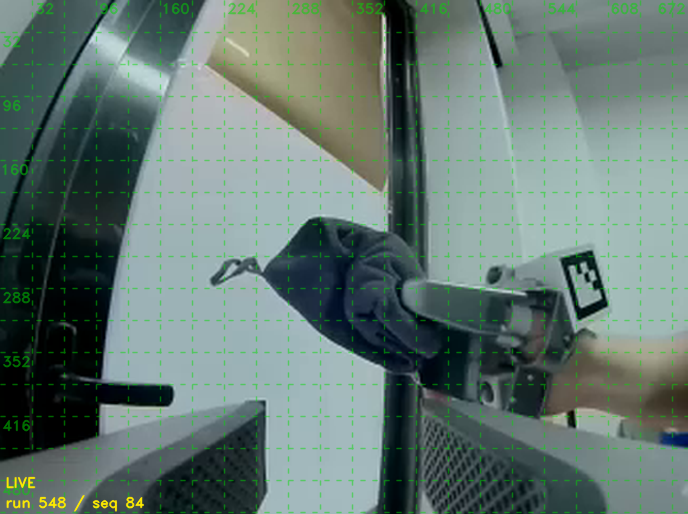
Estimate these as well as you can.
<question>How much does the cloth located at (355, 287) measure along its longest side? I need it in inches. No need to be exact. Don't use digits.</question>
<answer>six inches</answer>
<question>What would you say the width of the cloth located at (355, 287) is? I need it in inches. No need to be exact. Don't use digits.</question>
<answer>four inches</answer>
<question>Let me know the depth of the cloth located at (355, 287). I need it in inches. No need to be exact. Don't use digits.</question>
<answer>nine inches</answer>
